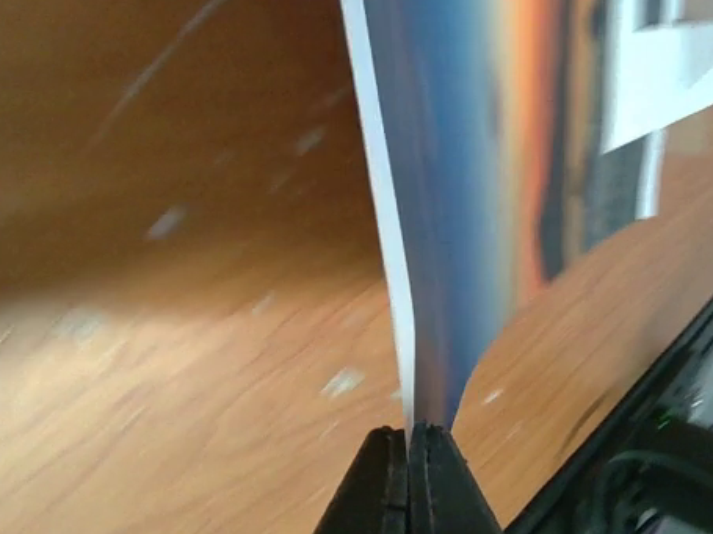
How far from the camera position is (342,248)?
0.17 meters

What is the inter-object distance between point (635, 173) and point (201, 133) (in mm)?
247

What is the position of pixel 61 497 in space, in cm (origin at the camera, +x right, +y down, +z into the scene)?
(-5.9, 4.6, 12.8)

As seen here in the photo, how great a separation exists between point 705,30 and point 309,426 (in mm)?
325

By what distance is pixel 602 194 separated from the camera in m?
0.28

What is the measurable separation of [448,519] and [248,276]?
0.308ft

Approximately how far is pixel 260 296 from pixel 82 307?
0.140 ft

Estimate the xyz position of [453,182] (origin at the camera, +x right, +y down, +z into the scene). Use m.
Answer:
(0.030, -0.026, 0.185)

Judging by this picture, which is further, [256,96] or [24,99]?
[256,96]

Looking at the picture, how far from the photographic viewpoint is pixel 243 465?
16.1cm

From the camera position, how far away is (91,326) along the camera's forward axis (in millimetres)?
124

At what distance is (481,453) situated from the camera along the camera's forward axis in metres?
0.25

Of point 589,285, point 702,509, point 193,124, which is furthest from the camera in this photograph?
point 702,509

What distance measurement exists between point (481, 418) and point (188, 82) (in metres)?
0.18

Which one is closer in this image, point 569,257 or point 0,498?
point 0,498

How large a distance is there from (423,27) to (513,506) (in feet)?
0.73

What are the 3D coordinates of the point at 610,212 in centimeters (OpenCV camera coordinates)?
(12.3, -2.7, 29.0)

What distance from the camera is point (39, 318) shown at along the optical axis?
0.12m

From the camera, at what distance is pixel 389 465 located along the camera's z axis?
0.260 feet

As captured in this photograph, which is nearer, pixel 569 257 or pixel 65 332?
pixel 65 332

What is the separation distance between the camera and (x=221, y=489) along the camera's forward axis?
15.7 cm

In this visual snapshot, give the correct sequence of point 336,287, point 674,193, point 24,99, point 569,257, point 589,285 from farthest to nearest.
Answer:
point 674,193
point 589,285
point 569,257
point 336,287
point 24,99

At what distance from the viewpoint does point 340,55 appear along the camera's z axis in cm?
15.3
